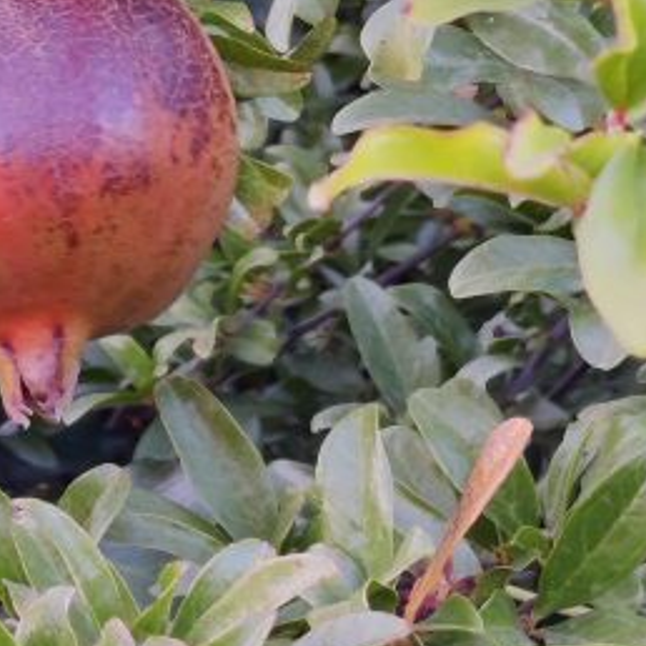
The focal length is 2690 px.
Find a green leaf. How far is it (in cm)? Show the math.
Pixel: (461, 164)
Edge pixels: (311, 186), (589, 179)
Size in the image = sqrt((589 - 311)**2 + (186 - 179)**2) = 278 px
True size ~ 3.9 cm
Distance = focal length * true size / size in the image = 2690 * 3.9 / 278 = 37.7 cm
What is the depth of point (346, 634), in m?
0.487
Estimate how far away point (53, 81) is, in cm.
47.3
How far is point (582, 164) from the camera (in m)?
0.388
